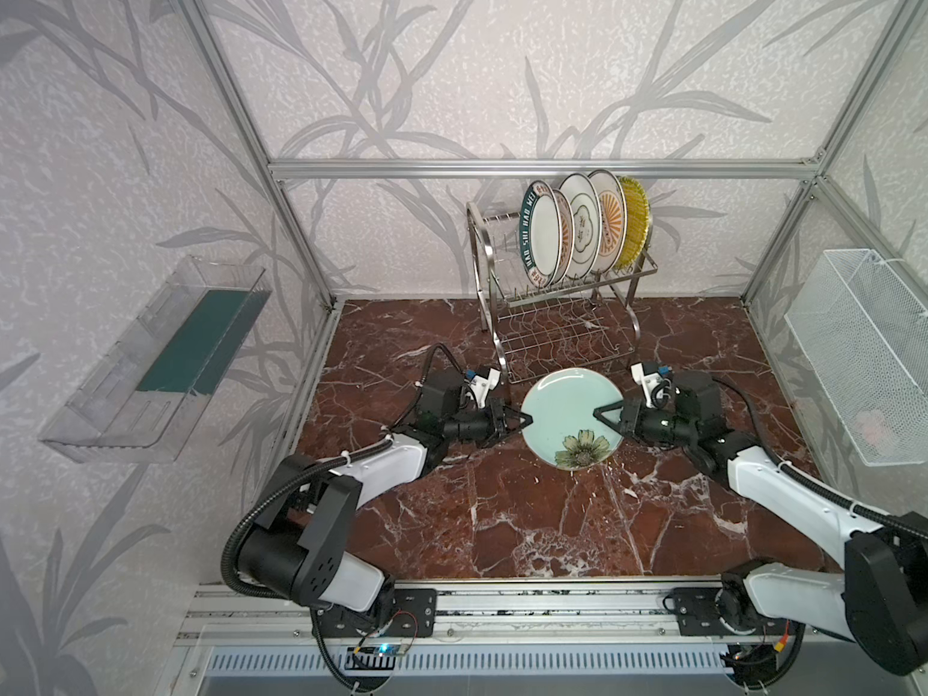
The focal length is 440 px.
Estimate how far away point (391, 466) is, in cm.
57.8
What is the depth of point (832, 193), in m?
0.935
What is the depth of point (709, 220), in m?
1.103
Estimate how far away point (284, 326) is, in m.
1.078
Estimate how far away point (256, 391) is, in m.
0.964
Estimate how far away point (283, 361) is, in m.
1.072
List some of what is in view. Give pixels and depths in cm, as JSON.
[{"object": "large orange sun plate", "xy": [609, 196], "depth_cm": 84.5}, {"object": "white plate green emblem", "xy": [582, 194], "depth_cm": 84.2}, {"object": "yellow green striped plate", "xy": [635, 205], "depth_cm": 85.0}, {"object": "white wire mesh basket", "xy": [876, 384], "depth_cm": 81.5}]
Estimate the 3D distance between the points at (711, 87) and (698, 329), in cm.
57.3
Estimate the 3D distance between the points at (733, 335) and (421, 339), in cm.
81.6
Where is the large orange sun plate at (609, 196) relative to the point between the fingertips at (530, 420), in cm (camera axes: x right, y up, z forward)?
15.2, 42.9, 0.1
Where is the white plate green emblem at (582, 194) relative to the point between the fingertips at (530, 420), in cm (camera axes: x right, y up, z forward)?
9.9, 43.2, -0.2
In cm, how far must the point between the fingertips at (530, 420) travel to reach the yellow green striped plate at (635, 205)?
45.9
